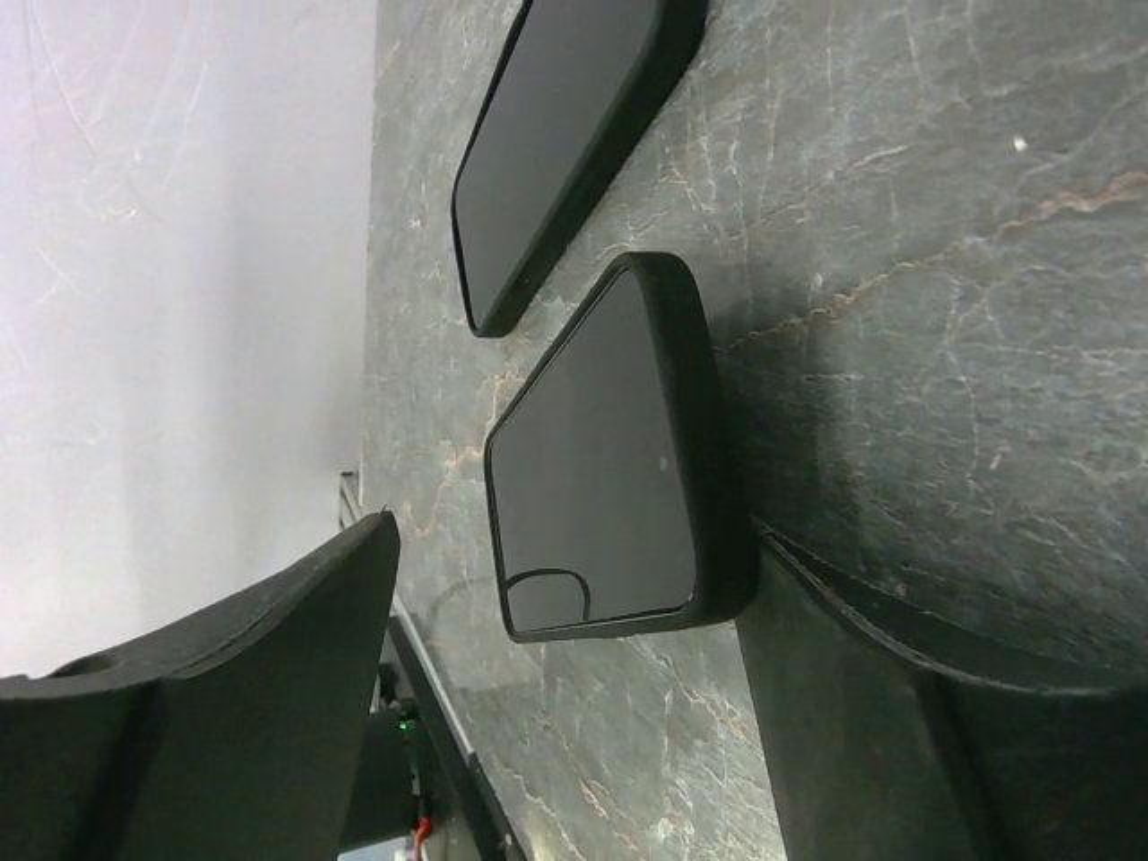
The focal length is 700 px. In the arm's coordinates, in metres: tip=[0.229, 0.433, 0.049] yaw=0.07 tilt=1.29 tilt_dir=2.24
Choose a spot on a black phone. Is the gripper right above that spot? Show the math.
Black phone: at (619, 521)
Spot straight below the gripper: (613, 527)
Gap right in the picture ≈ 0.003 m
Gap up in the picture ≈ 0.002 m
Picture right, in the arm's axes = (cos(yaw), sin(yaw)) = (cos(0.07), sin(0.07)) = (0.998, 0.070)
Picture up, in the arm's axes = (-sin(yaw), cos(yaw)) = (-0.070, 0.998)
Move = gap right × picture right + gap up × picture up = 0.003 × (0.998, 0.070) + 0.002 × (-0.070, 0.998) = (0.003, 0.002) m
Goal = tip + move = (0.229, 0.433) + (0.003, 0.002) = (0.232, 0.435) m
Length of the move = √(0.003² + 0.002²) = 0.004 m
Lined up (within 0.02 m)? 0.004 < 0.02, so yes
